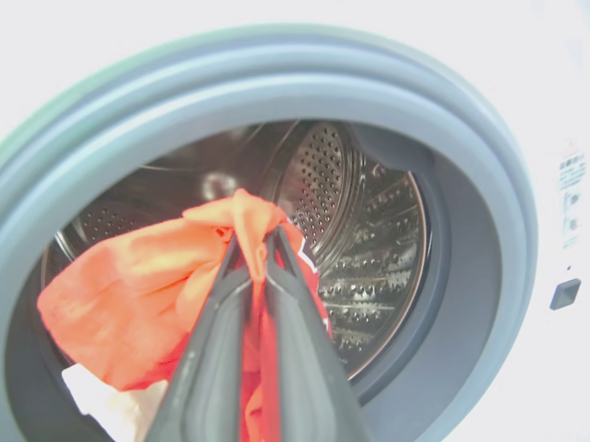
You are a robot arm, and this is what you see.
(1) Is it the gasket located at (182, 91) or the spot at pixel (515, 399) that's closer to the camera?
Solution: the gasket located at (182, 91)
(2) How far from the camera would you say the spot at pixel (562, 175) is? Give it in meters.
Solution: about 0.190 meters
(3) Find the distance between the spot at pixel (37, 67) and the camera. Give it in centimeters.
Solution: about 9.3 centimeters
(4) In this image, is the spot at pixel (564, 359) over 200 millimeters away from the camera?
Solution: yes
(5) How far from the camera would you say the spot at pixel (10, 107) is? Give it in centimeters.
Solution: about 9.5 centimeters
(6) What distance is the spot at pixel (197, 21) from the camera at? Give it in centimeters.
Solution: about 10.3 centimeters
